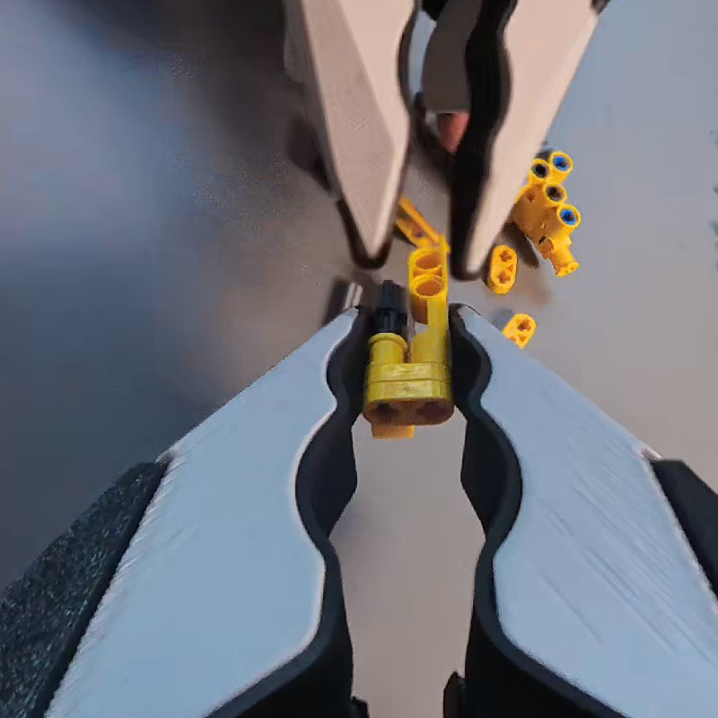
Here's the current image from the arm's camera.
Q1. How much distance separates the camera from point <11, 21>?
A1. 230 mm

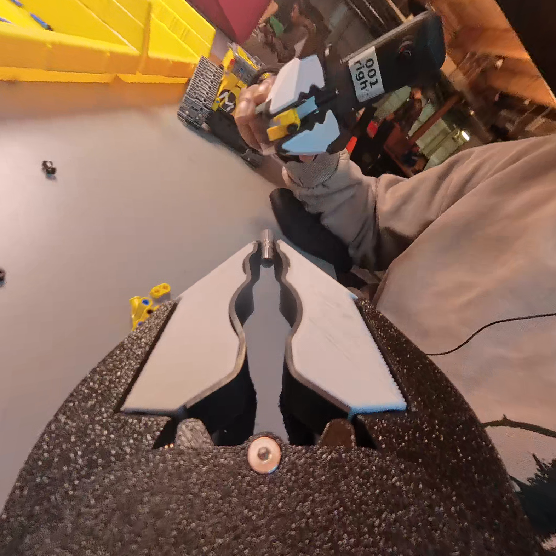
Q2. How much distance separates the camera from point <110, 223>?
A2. 223 mm

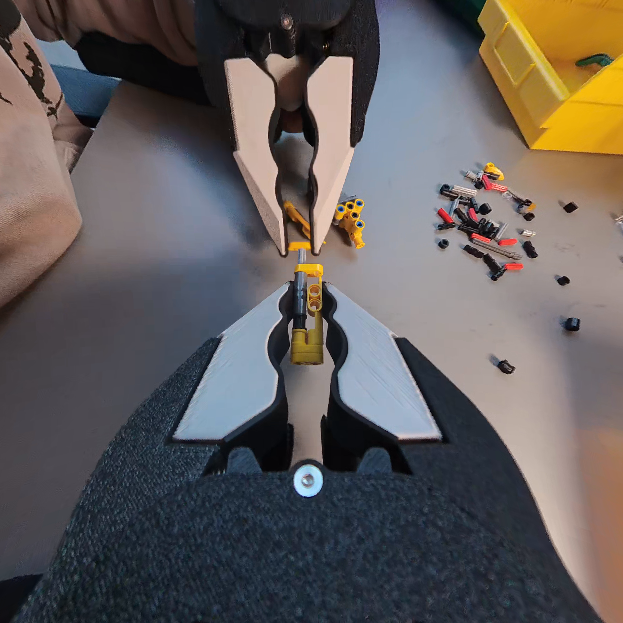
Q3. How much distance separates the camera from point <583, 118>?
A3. 253 mm

